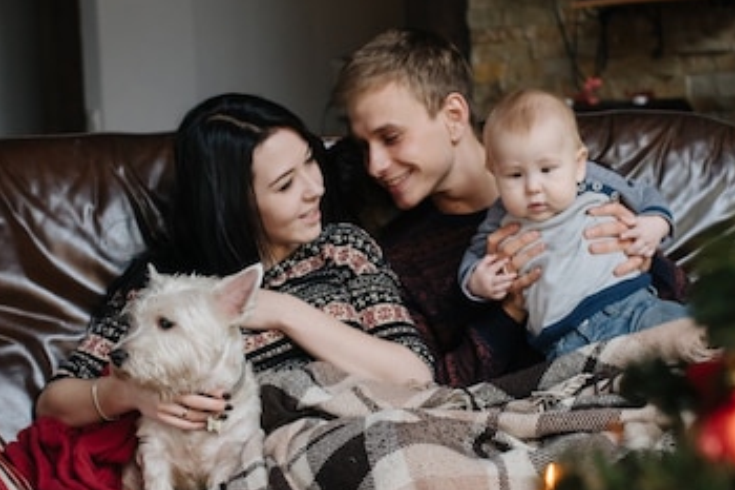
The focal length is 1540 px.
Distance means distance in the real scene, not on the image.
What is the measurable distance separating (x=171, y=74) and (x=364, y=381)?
4.36 metres

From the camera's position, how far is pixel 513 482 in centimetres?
226

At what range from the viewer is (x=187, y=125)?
287 centimetres

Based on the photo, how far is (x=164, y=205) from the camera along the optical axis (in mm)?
3020

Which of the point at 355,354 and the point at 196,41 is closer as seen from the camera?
the point at 355,354

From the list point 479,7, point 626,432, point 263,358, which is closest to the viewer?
point 626,432

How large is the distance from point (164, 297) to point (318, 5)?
4.98 m

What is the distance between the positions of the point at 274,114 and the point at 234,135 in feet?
0.31

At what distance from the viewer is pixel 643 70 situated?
224 inches

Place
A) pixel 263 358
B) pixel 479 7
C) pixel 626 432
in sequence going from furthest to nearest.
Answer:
1. pixel 479 7
2. pixel 263 358
3. pixel 626 432

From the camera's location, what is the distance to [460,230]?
299cm

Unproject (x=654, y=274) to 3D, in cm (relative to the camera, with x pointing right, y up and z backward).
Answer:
(54, -5, -287)

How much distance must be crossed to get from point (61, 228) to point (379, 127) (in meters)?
0.63

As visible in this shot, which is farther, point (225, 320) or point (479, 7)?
point (479, 7)

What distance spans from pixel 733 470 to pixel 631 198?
2.24 m

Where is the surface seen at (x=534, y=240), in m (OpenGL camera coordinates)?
(0.30, 0.01, -2.76)

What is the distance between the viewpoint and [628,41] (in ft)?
18.8

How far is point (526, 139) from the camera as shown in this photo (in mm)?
2706

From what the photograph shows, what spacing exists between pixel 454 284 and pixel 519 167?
31 centimetres

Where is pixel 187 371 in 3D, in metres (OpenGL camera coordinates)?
(-0.28, -0.20, -2.44)

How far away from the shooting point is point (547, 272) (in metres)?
2.77

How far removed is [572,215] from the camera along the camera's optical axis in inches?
110

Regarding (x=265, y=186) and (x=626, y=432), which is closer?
(x=626, y=432)
